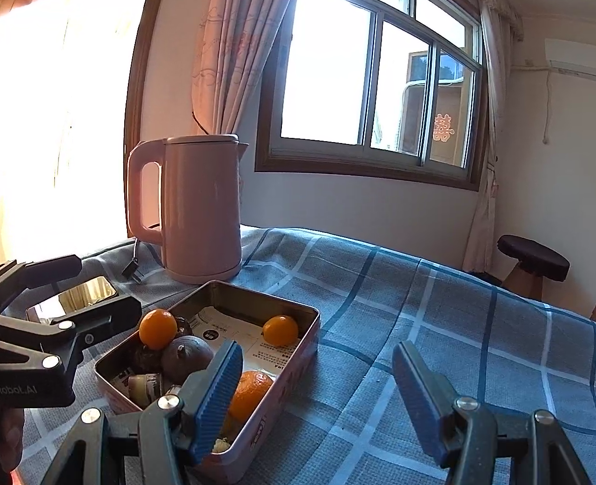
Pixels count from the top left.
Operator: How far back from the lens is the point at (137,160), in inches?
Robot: 14.9
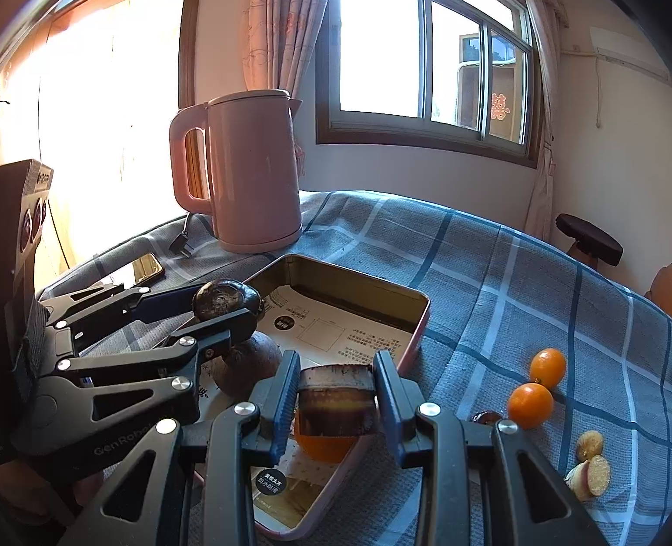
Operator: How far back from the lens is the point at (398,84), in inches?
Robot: 43.5
